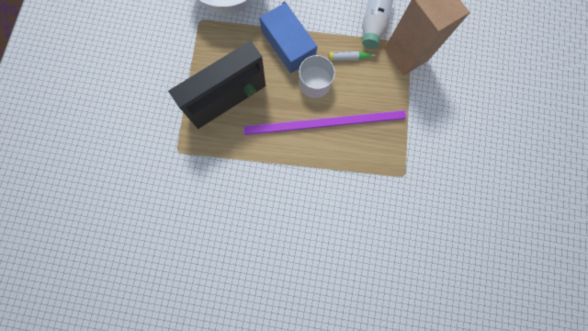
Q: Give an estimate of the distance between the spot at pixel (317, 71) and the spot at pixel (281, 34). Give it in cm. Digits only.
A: 9
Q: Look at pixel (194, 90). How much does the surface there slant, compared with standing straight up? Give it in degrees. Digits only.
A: 89
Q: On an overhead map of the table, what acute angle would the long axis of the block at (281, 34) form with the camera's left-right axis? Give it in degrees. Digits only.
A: 57
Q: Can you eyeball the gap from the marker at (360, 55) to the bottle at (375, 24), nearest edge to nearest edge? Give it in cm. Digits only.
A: 1
